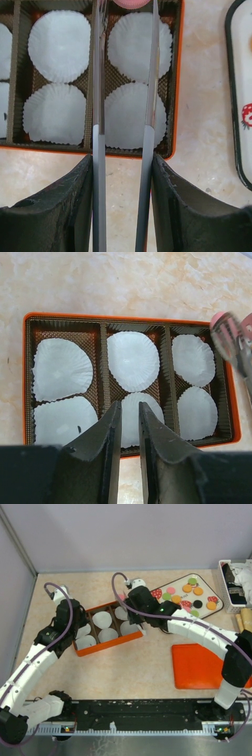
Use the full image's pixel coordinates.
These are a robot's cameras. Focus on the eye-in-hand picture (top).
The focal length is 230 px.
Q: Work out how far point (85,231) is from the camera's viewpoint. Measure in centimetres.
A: 10.1 cm
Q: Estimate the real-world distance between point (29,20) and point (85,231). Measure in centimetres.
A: 31.1 cm
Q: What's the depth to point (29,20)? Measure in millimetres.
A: 315 mm
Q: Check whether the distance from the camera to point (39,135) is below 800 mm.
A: yes
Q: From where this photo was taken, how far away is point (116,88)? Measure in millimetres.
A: 309 mm
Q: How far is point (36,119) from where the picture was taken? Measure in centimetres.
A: 32.0 cm
